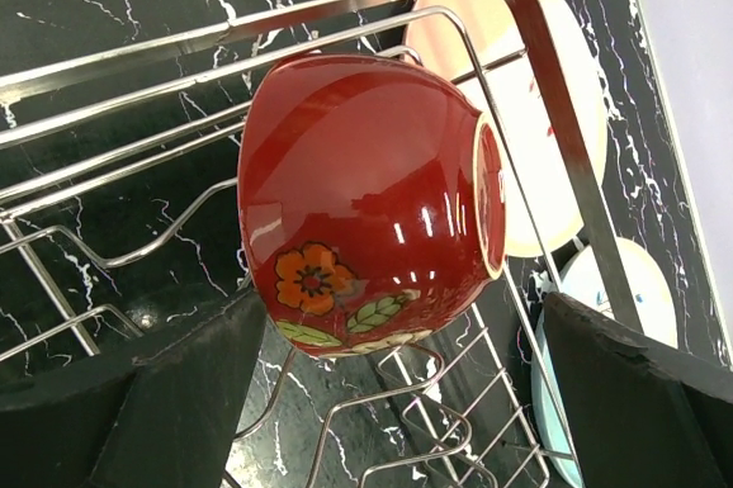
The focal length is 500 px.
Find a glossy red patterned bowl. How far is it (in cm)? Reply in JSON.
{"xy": [370, 189], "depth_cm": 13.0}
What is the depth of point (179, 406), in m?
0.096
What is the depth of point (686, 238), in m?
0.522
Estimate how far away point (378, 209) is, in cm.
13.0
